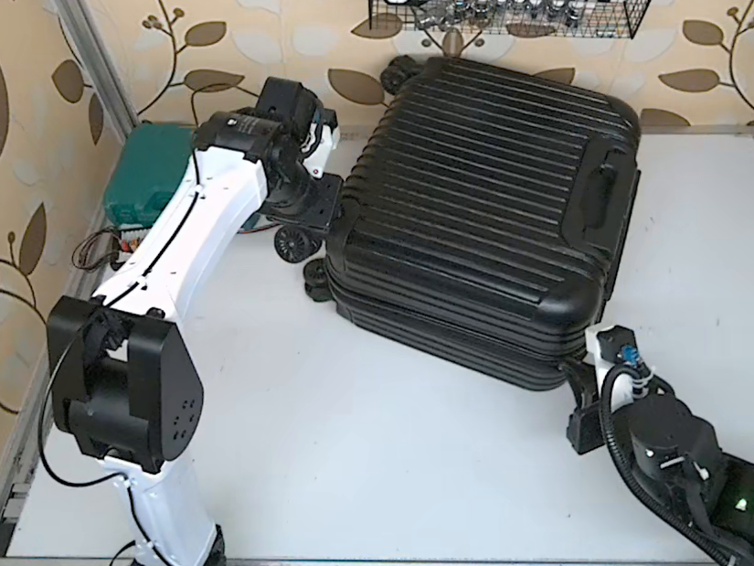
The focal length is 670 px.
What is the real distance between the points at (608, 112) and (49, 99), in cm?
84.5
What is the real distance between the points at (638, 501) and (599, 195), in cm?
42.3
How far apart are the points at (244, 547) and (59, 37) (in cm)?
81.3
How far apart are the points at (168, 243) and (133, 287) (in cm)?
4.5
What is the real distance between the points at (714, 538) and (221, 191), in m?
0.526
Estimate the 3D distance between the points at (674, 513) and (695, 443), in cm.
10.2
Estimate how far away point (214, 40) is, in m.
1.129
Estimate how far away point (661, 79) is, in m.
1.187
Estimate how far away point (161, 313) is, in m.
0.488
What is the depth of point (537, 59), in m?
1.157
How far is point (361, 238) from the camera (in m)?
0.851
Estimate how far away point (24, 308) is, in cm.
96.7
